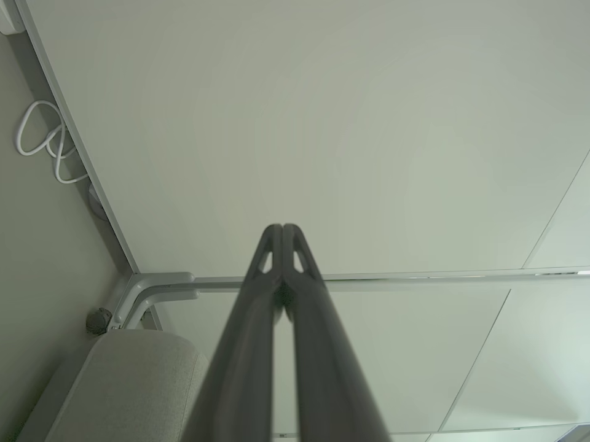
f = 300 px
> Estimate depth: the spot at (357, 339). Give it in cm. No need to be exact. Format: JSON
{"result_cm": 104}
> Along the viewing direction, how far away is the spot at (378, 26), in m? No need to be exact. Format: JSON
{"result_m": 0.54}
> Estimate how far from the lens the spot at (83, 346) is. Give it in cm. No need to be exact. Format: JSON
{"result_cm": 71}
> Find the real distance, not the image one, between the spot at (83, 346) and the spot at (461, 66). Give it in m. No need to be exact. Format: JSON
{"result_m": 1.05}
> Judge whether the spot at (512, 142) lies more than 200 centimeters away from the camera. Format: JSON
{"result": false}
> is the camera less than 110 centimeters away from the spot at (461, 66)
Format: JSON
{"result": true}
